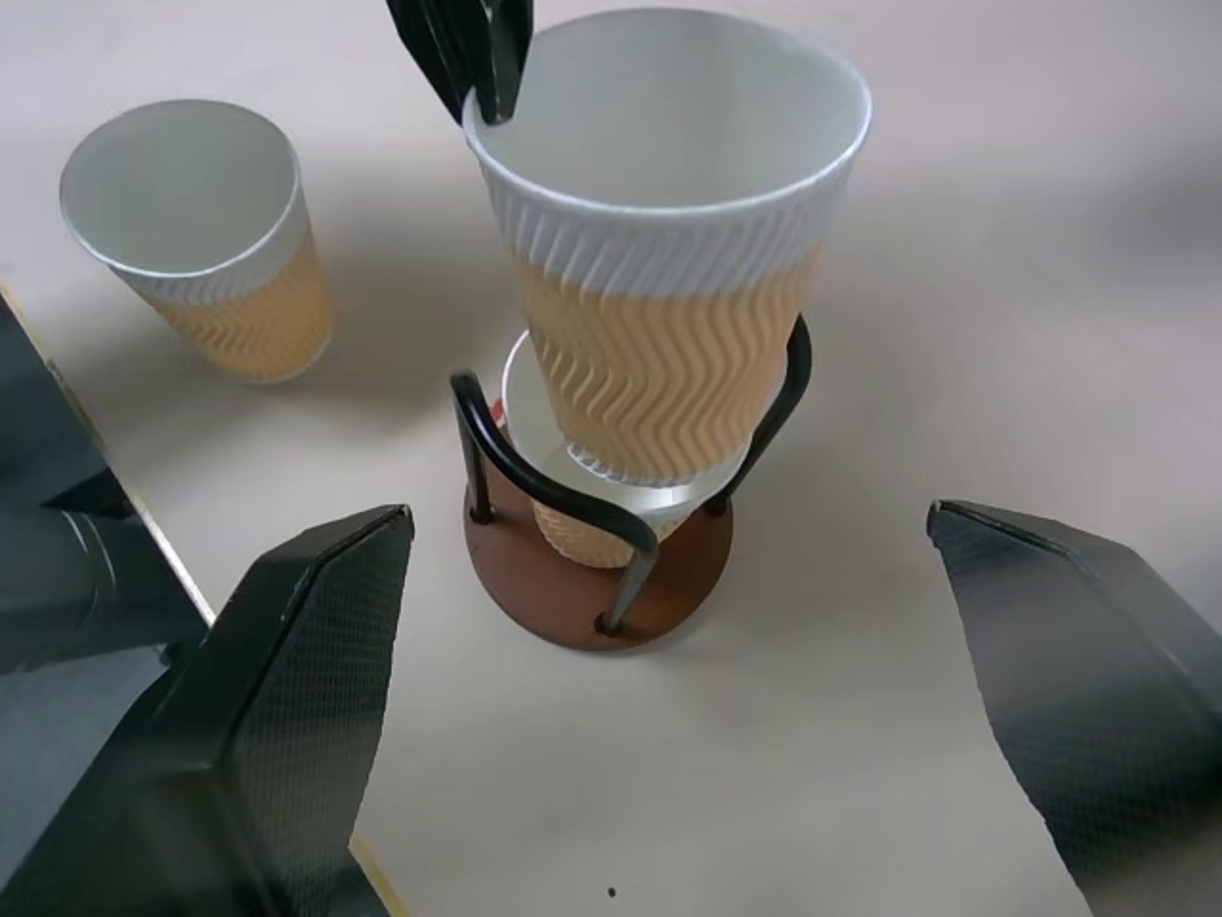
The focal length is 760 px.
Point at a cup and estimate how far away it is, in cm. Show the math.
Location: (180, 191)
Endpoints: (151, 303), (291, 148)
Span in pixels = sqrt((291 - 151)**2 + (303 - 148)**2) = 209 px
Actual span ~ 7.1 cm
Distance from the camera = focal length * actual span / span in pixels = 760 * 7.1 / 209 = 25.8 cm
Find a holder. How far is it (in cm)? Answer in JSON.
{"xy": [569, 602], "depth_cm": 28.2}
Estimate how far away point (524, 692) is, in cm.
27.3
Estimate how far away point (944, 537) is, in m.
0.10
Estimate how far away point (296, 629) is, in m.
0.07
